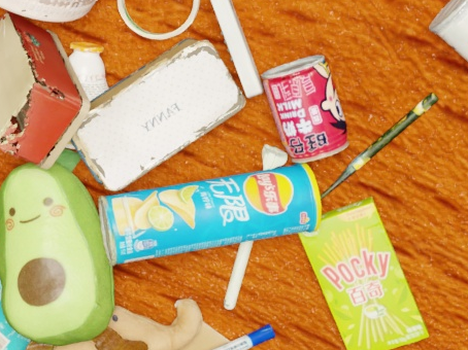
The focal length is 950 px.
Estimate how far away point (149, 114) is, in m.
0.914
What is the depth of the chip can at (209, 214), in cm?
93.4
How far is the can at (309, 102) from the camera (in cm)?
94.0
